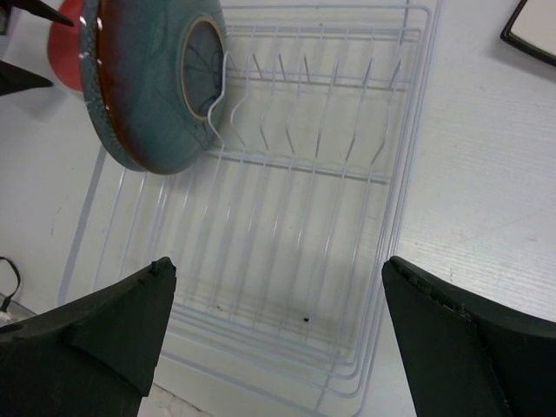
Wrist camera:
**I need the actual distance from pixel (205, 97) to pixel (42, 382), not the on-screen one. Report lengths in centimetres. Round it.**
32

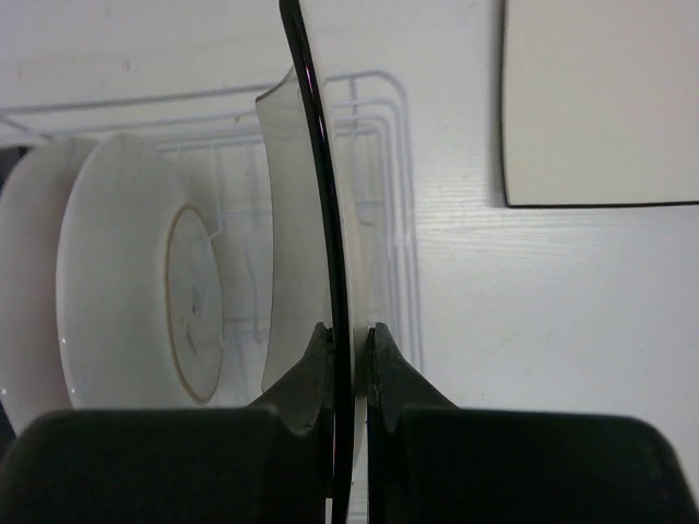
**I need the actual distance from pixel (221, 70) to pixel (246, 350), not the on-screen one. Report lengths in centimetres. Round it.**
25

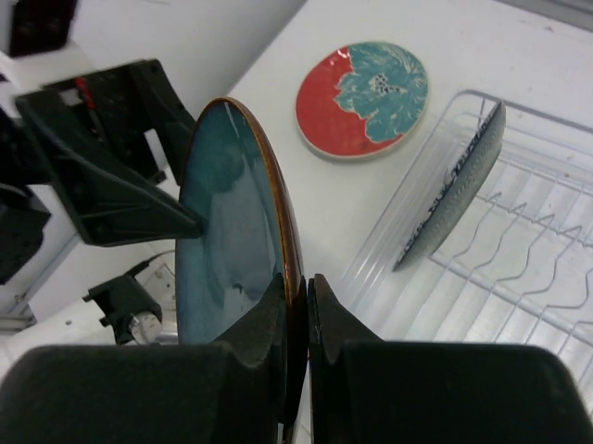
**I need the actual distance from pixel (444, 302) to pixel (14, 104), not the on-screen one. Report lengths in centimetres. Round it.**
48

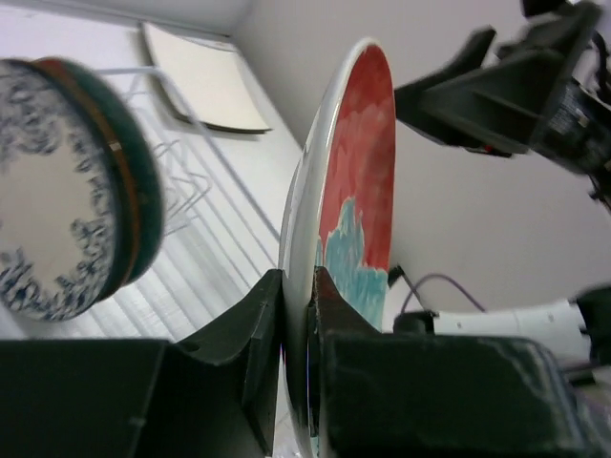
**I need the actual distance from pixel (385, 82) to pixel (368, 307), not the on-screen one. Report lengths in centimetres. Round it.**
15

